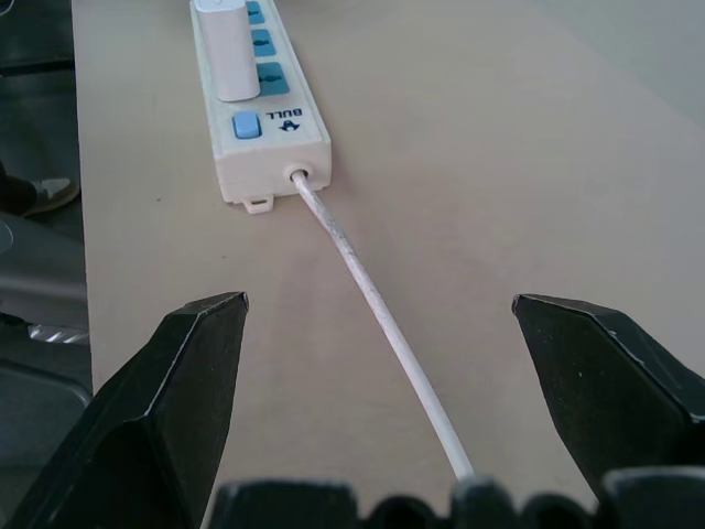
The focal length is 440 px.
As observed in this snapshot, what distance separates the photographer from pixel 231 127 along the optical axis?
0.21 m

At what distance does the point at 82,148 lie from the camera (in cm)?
27.1

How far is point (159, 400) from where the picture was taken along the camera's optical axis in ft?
0.19

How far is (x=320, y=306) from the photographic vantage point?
20.5 centimetres

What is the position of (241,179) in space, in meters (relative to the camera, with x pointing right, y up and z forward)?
(-0.051, 0.042, 0.213)

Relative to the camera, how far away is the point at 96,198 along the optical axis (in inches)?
9.65

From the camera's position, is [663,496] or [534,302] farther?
[534,302]

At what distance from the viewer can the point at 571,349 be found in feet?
0.26

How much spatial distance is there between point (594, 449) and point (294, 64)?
0.24m

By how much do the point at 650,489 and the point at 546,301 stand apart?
46 mm

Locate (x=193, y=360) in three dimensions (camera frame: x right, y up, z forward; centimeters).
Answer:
(-2.4, -1.5, 6.9)

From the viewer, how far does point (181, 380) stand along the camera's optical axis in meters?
0.06

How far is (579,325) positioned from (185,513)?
7.2cm

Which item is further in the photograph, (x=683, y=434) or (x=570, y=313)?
(x=570, y=313)

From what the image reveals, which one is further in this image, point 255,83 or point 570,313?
point 255,83

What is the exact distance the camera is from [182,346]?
0.07 m

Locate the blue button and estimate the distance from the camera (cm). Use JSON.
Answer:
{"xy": [247, 123], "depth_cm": 20.7}

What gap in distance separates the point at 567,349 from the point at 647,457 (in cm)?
2.2
